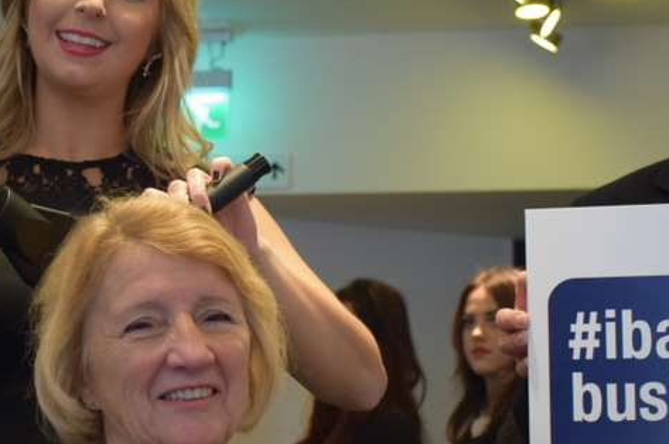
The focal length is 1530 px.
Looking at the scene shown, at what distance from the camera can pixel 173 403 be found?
63.0 inches

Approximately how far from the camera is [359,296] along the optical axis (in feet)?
16.5

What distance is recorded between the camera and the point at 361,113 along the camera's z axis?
287 inches

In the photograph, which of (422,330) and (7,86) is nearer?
(7,86)

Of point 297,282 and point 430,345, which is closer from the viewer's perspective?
point 297,282

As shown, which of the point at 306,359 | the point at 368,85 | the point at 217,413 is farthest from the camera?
the point at 368,85

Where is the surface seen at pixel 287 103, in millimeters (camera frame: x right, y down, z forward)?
(-223, -564, 7344)

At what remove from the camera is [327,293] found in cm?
194

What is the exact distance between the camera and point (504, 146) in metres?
7.13

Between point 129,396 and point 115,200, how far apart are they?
366 millimetres

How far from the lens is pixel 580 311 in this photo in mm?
1693

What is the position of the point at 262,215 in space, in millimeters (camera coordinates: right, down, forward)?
(-95, -8, 2013)

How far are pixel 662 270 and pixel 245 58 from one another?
5.84m

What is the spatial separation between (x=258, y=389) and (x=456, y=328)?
9.81 feet

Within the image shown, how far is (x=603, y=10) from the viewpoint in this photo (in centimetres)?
685

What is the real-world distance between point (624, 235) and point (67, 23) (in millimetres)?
747

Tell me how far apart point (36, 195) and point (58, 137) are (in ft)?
0.32

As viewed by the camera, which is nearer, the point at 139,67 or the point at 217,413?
the point at 217,413

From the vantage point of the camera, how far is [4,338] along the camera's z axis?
1804mm

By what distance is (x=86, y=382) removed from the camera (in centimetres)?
166

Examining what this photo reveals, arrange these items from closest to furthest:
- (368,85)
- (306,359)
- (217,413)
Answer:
(217,413) < (306,359) < (368,85)

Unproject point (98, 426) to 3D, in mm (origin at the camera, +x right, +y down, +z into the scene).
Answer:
(-259, 224, 1671)

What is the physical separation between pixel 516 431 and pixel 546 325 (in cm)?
197
